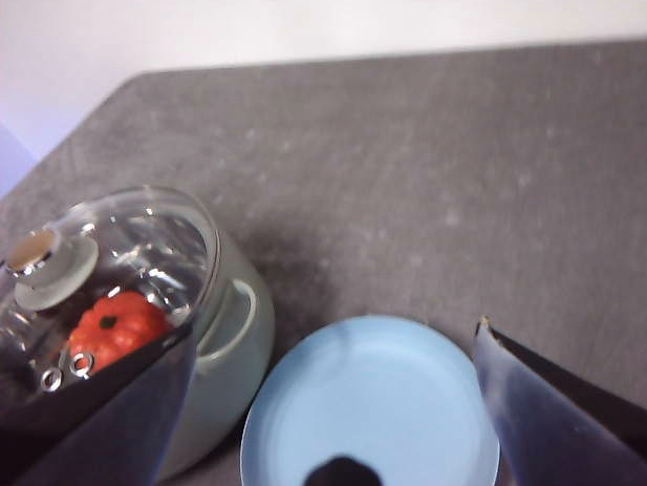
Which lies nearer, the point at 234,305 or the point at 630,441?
the point at 630,441

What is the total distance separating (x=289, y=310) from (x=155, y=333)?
0.132m

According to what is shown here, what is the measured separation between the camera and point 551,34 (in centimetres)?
63.5

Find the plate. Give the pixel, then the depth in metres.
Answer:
[380,404], 0.086 metres

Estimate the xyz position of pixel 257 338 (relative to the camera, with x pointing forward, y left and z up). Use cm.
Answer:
(39.1, 5.4, -7.9)

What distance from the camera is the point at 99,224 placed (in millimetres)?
448

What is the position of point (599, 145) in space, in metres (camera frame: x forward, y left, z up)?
(0.494, -0.291, 0.103)

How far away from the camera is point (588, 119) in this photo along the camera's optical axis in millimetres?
523

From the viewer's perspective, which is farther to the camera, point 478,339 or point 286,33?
point 286,33

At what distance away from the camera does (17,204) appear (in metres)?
0.801

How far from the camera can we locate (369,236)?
0.516m

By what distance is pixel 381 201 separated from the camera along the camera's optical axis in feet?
1.787

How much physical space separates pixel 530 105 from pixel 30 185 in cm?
79.9

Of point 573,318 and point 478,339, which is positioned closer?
point 478,339

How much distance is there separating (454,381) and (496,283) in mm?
105

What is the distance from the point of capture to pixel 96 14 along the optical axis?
92.8 cm

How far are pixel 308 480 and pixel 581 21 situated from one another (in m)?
0.631

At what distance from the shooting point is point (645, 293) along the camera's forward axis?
382 mm
